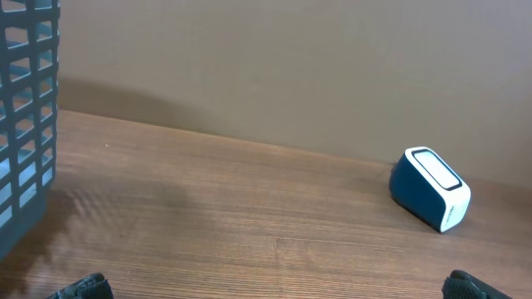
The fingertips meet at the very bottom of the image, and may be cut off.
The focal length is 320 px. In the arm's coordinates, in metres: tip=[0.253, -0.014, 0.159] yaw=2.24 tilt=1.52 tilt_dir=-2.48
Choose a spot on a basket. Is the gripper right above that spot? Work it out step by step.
Basket: pixel (9, 28)
Going straight down, the gripper lands: below the picture
Offset right in the picture ≈ -0.182 m
Offset up in the picture ≈ 0.158 m
Picture right, in the arm's axes = (cos(yaw), sin(yaw)) = (cos(2.24), sin(2.24)) = (-0.620, 0.784)
Picture up, in the arm's axes = (-sin(yaw), cos(yaw)) = (-0.784, -0.620)
Move = offset right × picture right + offset up × picture up = -0.182 × (-0.620, 0.784) + 0.158 × (-0.784, -0.620) = (-0.011, -0.241) m
New position = tip + move = (0.253, -0.014) + (-0.011, -0.241) = (0.242, -0.255) m
Distance to move = √((-0.011)² + (-0.241)²) = 0.241 m
Lined up (within 0.02 m)? 0.241 ≥ 0.02, so no
